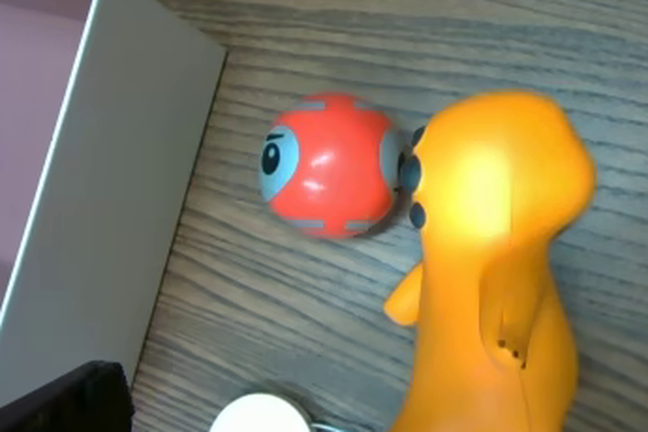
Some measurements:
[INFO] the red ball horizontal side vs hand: left
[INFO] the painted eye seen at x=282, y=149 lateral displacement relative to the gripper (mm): left by 48
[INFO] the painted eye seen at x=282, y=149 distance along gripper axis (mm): 139
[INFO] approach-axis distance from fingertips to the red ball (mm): 138
